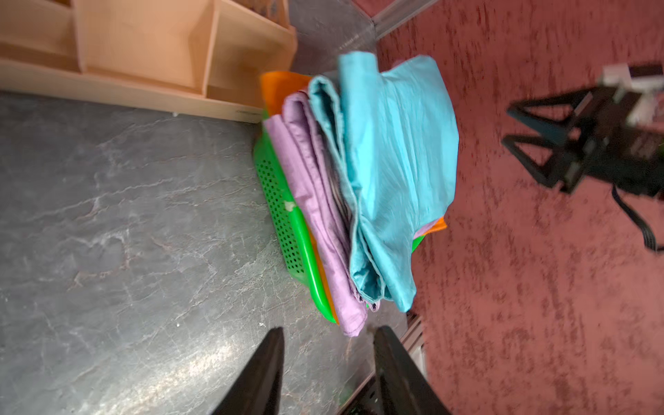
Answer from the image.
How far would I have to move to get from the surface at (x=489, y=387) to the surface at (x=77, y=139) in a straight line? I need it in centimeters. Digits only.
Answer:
80.3
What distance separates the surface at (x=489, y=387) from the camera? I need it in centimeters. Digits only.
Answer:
53.3
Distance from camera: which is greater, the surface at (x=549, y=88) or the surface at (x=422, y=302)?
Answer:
surface at (x=422, y=302)
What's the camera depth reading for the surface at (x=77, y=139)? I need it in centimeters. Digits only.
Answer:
19.0
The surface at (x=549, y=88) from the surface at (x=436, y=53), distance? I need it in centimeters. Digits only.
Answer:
23.6
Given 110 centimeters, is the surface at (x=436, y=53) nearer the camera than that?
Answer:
yes
